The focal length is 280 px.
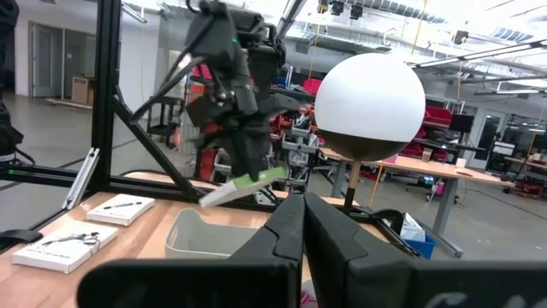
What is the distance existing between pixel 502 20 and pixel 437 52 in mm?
949

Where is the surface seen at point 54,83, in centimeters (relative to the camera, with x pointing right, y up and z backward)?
(-383.8, 124.9, -474.4)

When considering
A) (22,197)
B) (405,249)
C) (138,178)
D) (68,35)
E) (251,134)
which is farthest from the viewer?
(68,35)

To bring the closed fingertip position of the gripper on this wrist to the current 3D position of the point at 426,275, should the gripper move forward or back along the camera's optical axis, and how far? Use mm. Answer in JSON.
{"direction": "back", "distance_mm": 75}

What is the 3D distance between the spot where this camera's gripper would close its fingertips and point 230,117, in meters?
0.28

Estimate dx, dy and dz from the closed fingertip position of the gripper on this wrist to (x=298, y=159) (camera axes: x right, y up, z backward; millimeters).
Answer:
(183, -16, -2172)

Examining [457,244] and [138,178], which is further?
[457,244]

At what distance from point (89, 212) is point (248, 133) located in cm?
38.6

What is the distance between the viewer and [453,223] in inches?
128.17

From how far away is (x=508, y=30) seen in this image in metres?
3.87

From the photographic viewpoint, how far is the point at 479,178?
2.50 metres

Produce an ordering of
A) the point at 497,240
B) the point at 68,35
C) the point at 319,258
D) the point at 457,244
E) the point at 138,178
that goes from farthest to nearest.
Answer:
1. the point at 68,35
2. the point at 497,240
3. the point at 457,244
4. the point at 138,178
5. the point at 319,258

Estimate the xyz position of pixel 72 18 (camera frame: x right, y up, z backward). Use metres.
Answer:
(-3.359, 2.265, -4.520)

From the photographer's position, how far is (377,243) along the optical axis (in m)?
0.06

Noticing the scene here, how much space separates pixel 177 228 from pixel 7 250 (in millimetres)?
248

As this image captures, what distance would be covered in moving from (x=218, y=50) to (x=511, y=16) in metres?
4.99

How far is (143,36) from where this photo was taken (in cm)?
457.8

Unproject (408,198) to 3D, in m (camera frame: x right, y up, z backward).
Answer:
(1.795, -0.584, -3.688)

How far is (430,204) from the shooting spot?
363.3 centimetres

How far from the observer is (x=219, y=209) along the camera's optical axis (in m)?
0.69

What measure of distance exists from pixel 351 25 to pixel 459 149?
8.032ft

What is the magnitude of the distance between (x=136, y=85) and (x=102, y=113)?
15.015ft

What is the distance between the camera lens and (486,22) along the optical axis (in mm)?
3803

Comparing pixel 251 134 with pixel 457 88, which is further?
pixel 457 88

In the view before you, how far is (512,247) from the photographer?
2.88 meters

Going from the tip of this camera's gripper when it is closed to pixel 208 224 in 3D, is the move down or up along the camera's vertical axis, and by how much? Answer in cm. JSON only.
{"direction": "down", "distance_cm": 10.3}
